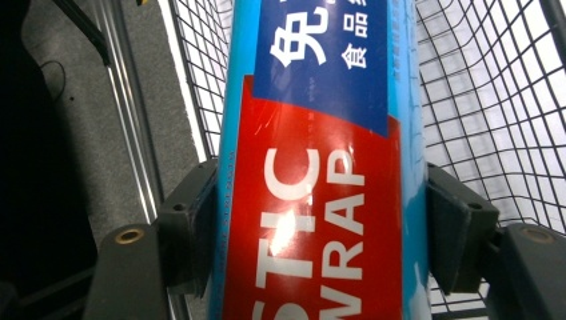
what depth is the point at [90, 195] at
46.7 inches
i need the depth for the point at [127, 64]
43.9 inches
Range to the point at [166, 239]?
2.8 inches
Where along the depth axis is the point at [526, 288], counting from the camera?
2.1 inches
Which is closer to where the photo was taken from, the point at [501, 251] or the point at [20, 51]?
the point at [501, 251]
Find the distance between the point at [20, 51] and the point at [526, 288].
63.8 inches
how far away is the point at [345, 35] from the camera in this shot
2.6 inches
